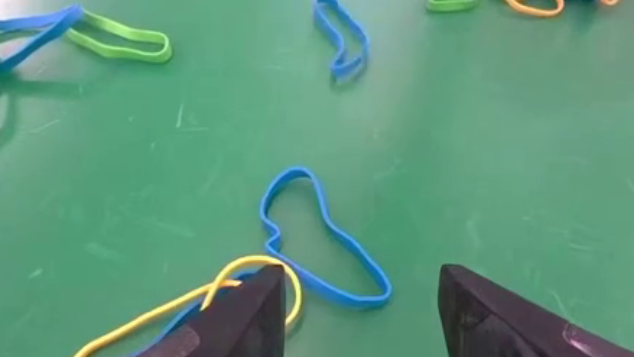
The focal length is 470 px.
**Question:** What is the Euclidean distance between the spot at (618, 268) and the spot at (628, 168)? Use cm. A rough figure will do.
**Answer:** 6 cm

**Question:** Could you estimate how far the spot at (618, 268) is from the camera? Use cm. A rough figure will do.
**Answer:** 18 cm

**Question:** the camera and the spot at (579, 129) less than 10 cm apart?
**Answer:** Nope

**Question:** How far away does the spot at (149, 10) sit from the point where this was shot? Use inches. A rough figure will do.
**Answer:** 12 in

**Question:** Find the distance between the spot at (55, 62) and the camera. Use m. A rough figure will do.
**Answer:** 0.26 m

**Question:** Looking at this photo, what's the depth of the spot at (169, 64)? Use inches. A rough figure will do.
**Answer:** 10 in

